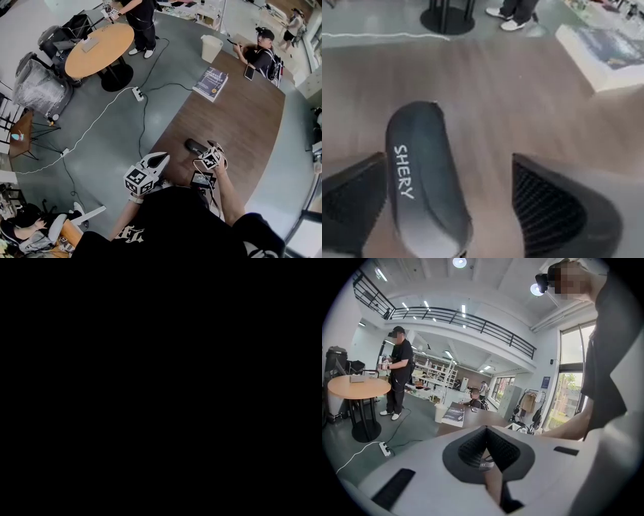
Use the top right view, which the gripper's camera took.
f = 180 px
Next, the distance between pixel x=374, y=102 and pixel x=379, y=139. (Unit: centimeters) 5.8 centimeters
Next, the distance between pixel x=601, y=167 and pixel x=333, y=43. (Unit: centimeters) 183.2 centimeters
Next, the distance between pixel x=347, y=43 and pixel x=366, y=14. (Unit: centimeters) 49.5 centimeters
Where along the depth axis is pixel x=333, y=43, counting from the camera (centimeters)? 109.8 centimeters
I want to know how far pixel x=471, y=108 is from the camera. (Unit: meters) 0.270 meters
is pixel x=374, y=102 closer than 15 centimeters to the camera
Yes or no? no
